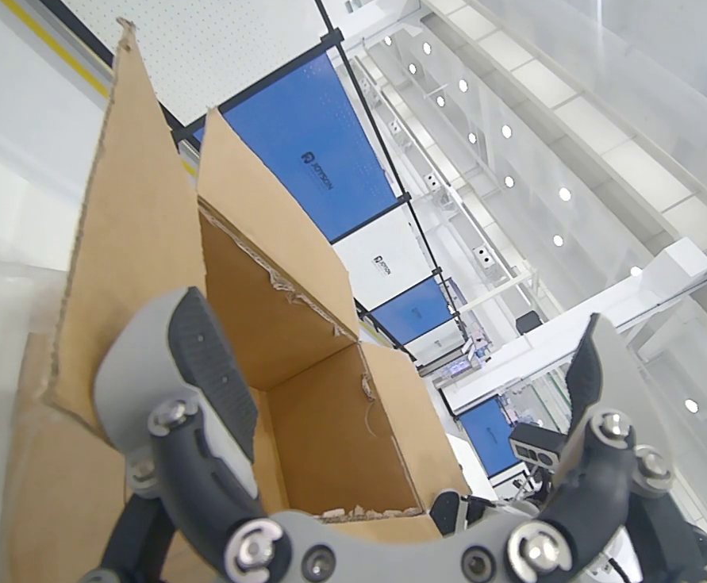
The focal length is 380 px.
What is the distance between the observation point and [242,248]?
13.66 inches

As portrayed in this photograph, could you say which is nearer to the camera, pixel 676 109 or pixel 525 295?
pixel 676 109

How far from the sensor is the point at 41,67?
1.58m

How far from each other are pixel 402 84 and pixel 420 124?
52.94 inches

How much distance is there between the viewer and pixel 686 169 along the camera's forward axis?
5116mm

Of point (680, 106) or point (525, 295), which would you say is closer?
point (680, 106)

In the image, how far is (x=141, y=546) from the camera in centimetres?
8.1

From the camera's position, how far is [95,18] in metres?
1.80

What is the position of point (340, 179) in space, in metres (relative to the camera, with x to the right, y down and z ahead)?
(-0.092, -0.852, 2.926)

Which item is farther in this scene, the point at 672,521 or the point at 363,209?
the point at 363,209

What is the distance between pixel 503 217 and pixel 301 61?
707.7 centimetres

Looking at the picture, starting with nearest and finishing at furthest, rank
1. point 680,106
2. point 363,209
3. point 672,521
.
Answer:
point 672,521 < point 363,209 < point 680,106

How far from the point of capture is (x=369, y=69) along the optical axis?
9.44m

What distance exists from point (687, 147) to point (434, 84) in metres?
5.80

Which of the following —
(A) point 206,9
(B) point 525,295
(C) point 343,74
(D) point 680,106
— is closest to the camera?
(A) point 206,9

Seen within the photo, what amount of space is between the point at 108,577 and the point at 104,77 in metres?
2.52

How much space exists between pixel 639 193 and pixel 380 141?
16.495 ft

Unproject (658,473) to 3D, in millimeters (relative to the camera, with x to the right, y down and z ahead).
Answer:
(62, 37, 67)

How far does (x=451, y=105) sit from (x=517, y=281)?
454.4 centimetres

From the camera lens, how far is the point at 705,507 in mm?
5637

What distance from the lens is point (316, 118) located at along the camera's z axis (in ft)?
8.15

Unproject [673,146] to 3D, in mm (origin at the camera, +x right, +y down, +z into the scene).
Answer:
(4917, -2268, 5208)

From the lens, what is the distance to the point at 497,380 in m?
5.95
